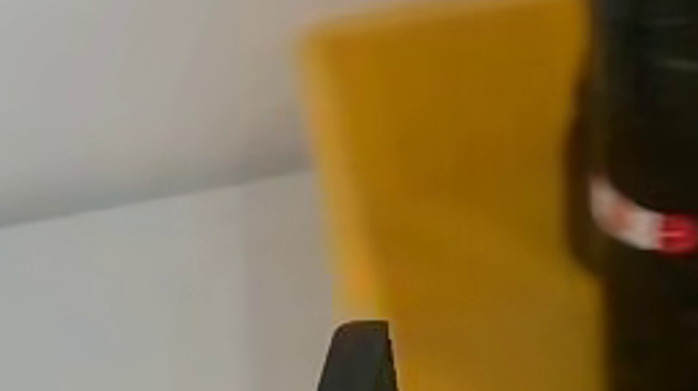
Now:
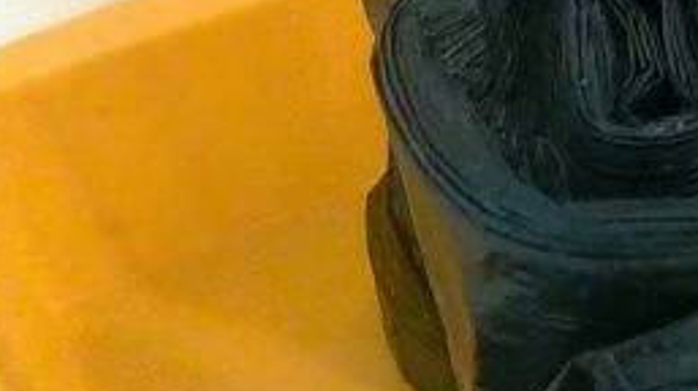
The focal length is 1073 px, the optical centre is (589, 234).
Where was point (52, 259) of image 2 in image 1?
[374, 158]
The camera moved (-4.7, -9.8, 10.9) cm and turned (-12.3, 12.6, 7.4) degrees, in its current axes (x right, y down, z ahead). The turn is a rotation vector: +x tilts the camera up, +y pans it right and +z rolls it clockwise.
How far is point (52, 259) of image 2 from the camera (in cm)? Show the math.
In image 1: (374, 158)
Lens distortion: small
With the camera's turn undone = (374, 158) rotated by (12.3, -12.6, -7.4) degrees = (74, -47)
Shift in y = -47 - 259 = -306 px
Pixels from centre = -47 - 234 = -281 px
Depth = (focal length * move down - pixels from centre * move ahead) / shift = (1073 * (-9.8) - (-281) * 10.9) / (-306) = (-10515.4 - (-3062.9)) / (-306) = -7452.5 / (-306) = 24.4 cm
